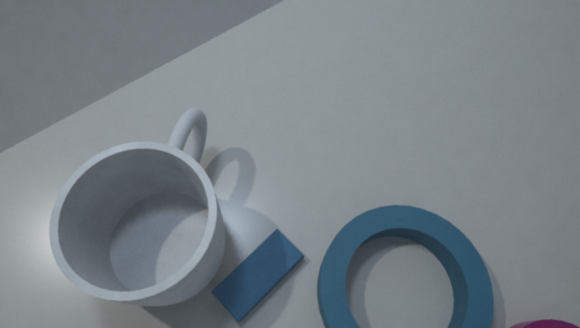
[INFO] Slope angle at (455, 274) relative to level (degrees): 90
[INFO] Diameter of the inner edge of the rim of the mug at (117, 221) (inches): 3
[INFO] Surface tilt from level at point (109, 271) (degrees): 85
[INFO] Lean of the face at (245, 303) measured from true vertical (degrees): 90
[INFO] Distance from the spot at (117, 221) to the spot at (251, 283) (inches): 4
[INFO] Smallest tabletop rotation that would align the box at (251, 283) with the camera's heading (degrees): 42
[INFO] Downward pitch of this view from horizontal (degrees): 67
